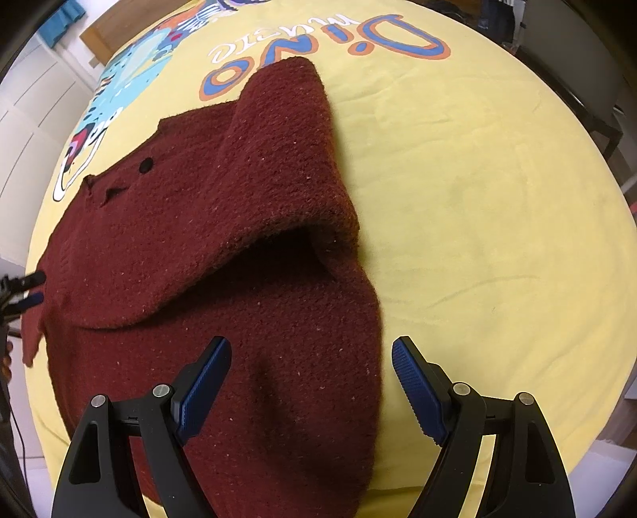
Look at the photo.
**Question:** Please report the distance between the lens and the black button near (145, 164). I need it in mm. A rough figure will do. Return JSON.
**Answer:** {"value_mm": 197}

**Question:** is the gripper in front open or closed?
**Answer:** it's open

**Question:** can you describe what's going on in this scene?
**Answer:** a dark red fuzzy garment lies partly folded on a round surface covered with yellow fabric that has a colourful cartoon print and lettering near the top. black gripper fingers with blue pads reach in from the bottom, and part of another gripper shows at the left edge.

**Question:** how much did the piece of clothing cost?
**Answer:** can't tell from the photo

